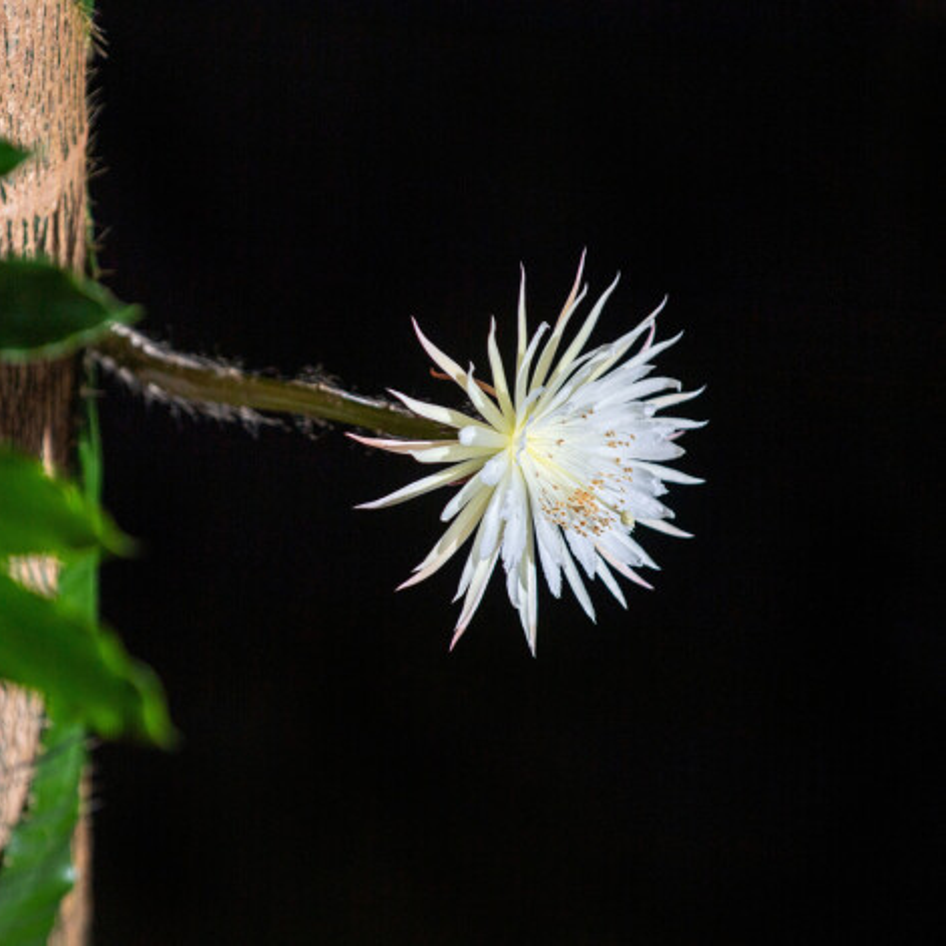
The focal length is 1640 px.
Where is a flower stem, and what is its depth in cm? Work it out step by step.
Location: (254, 386)
Edges: (93, 350), (450, 434)
Apparent span = sqrt((450 - 93)^2 + (434 - 350)^2) = 367 px
Real span ≈ 13.0 cm
Depth = focal length * real span / apparent span = 1640 * 13.0 / 367 = 58.1 cm
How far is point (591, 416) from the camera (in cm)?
57.0
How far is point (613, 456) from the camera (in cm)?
58.7
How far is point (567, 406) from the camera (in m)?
0.565
